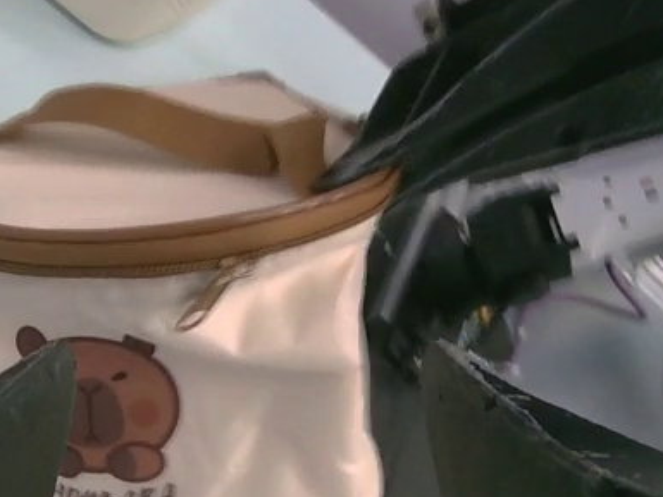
- the brown strap at x=161, y=121 camera range: 24.8cm
- range the brown strap at x=161, y=121 to the spot at x=221, y=181: 3.7cm
- Euclidean distance the spot at x=410, y=214 to the spot at x=179, y=494: 49.3cm
- line length the spot at x=310, y=0 to the spot at x=322, y=305: 62.2cm
- the spot at x=307, y=270 distance to camera: 21.0cm
- nearest pick (the spot at x=410, y=214, the spot at x=557, y=81): the spot at x=557, y=81
- the spot at x=179, y=494 depth estimate: 23.1cm
